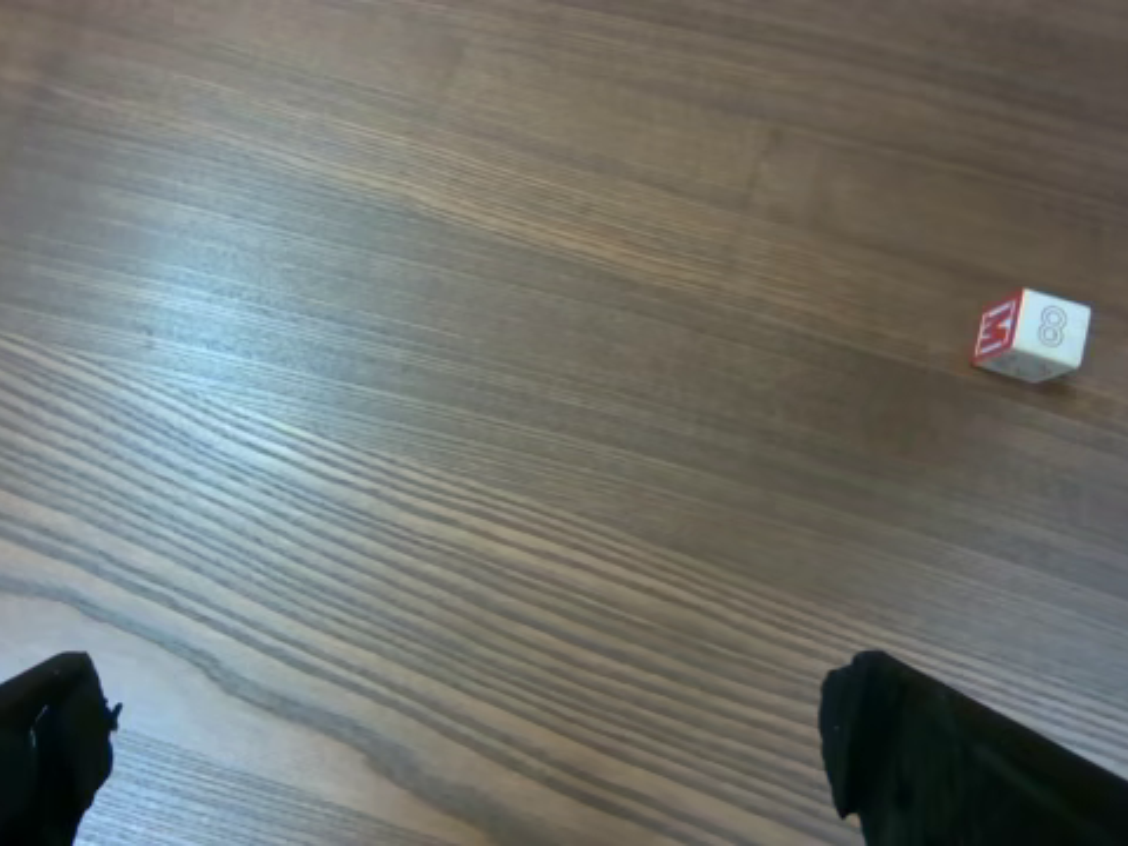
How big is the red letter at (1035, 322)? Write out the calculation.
Real span ≈ 4.0 cm
Opposite edges: (1021, 378), (1043, 291)
Span in pixels = √((1043 − 1021)² + (378 − 291)²) = 90 px
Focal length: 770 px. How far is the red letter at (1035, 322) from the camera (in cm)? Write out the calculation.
Distance = focal length × real span ÷ span in pixels = 770 × 4.0 ÷ 90 = 34.2 cm
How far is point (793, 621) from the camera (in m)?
0.338
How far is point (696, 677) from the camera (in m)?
0.333
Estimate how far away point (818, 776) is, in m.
0.324
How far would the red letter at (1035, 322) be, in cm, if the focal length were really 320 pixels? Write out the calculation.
Distance = focal length × real span ÷ span in pixels = 320 × 4.0 ÷ 90 = 14.2 cm
